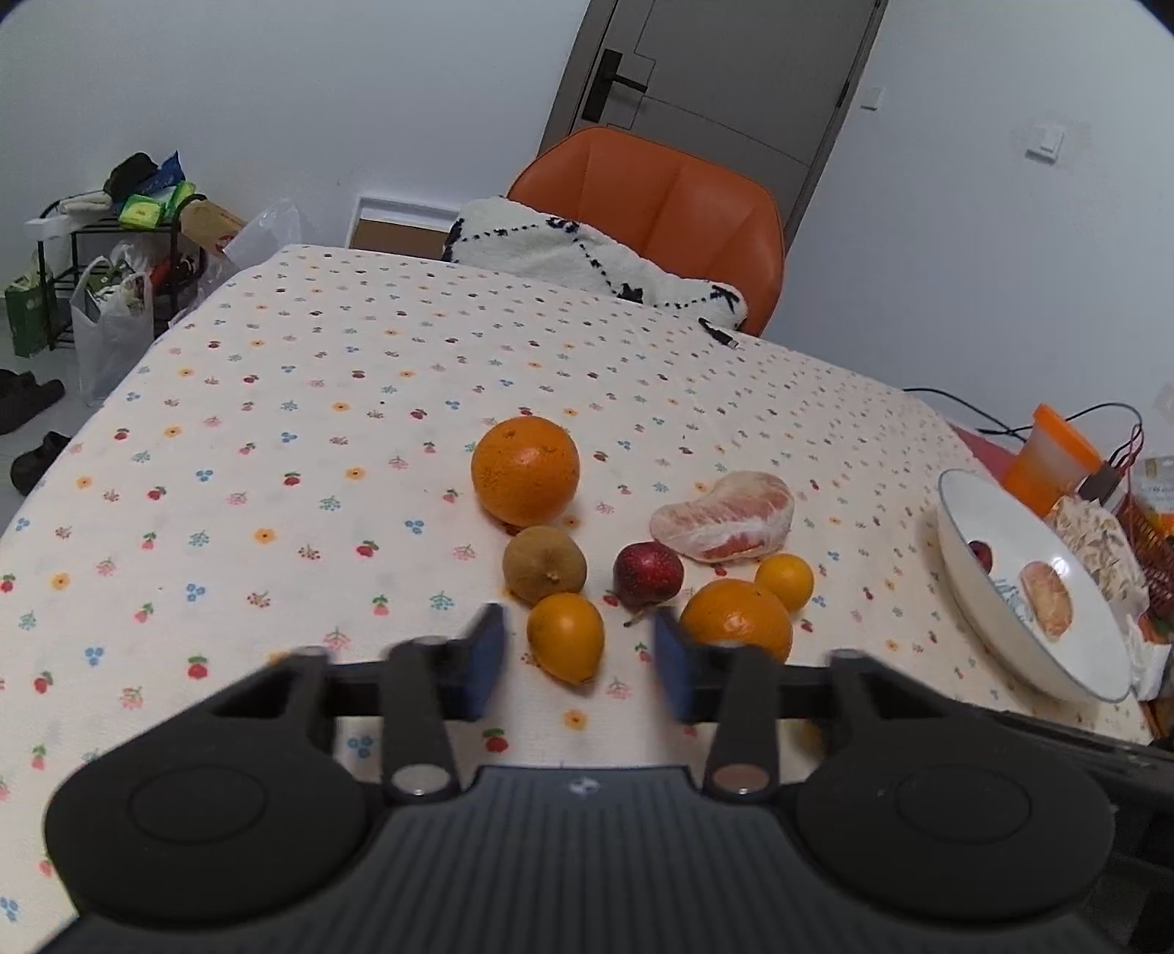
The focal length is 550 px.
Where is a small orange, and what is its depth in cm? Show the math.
Position in the image: (566, 637)
Edge pixels: (565, 593), (565, 684)
Size in pixels = 684 − 593 = 91 px
Physical size ≈ 2.7 cm
Distance = focal length × physical size ÷ size in pixels = 550 × 2.7 ÷ 91 = 16.3 cm
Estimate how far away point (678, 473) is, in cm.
27.1
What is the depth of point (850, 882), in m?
0.040
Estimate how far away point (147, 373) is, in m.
0.201
